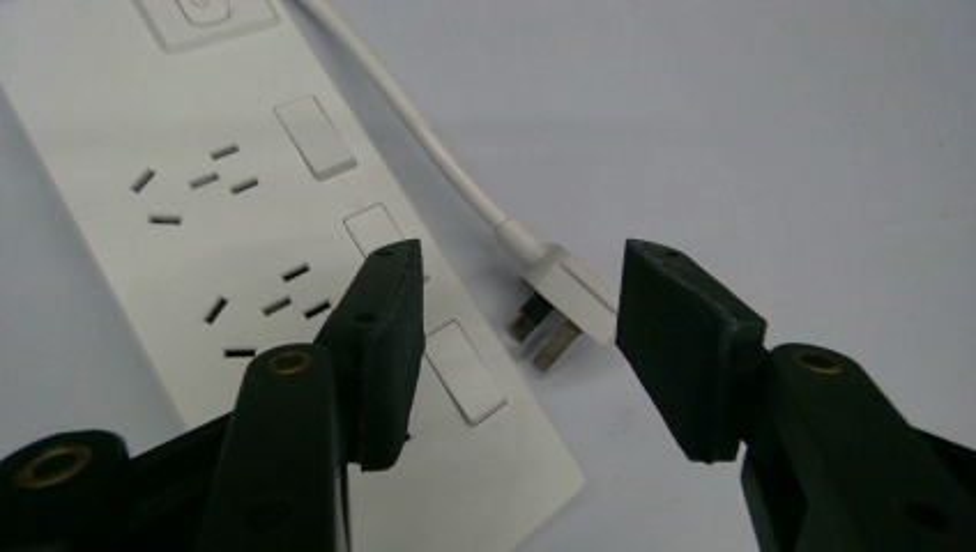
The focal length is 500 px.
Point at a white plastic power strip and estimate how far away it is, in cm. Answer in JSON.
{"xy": [229, 187], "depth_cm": 14.8}
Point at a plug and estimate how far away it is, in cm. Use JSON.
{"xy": [572, 290], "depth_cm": 15.7}
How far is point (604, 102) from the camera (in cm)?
22.8
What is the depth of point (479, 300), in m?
0.18
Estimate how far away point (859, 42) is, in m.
0.30
